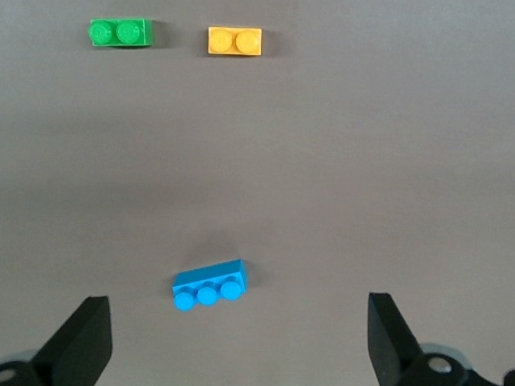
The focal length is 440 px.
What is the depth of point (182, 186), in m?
0.590
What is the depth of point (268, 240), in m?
0.610
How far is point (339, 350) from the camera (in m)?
0.651
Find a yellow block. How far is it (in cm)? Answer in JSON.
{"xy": [234, 42], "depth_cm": 51.5}
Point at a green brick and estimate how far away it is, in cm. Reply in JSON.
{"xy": [109, 32], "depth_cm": 49.7}
